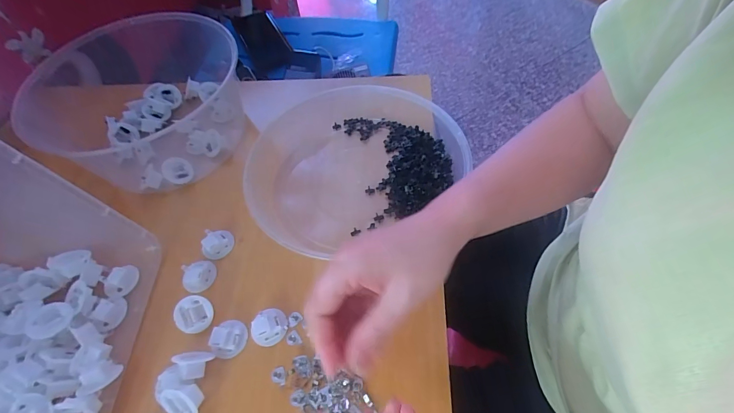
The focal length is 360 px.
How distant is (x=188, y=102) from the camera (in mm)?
559

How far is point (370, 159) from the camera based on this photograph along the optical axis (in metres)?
0.426

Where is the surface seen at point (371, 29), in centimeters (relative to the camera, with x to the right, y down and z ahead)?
(1.0, -38.0, 77.4)

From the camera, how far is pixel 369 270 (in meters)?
0.223

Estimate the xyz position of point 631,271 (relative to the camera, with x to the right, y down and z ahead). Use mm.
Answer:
(138, 34, 188)

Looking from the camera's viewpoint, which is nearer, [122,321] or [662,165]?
[662,165]

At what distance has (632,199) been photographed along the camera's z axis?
19.0cm

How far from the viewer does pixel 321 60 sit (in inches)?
29.14

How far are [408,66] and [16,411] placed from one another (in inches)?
57.15

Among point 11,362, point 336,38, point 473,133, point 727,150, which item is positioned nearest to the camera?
point 727,150

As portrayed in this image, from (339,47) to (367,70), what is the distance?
0.480ft

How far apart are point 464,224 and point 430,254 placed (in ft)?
0.114

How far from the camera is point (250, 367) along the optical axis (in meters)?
0.313

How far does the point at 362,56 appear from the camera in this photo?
0.724 meters

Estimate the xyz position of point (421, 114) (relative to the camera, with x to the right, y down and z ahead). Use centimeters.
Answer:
(6.6, -11.0, 43.1)

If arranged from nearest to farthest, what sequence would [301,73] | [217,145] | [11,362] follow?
[11,362] < [217,145] < [301,73]

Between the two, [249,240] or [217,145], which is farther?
[217,145]

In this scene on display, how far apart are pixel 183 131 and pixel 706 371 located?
0.540 metres

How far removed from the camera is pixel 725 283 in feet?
0.529

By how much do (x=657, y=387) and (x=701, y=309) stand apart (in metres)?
0.042

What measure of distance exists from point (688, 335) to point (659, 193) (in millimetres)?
68

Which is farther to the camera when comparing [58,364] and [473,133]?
[473,133]

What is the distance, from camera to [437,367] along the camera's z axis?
0.292 meters
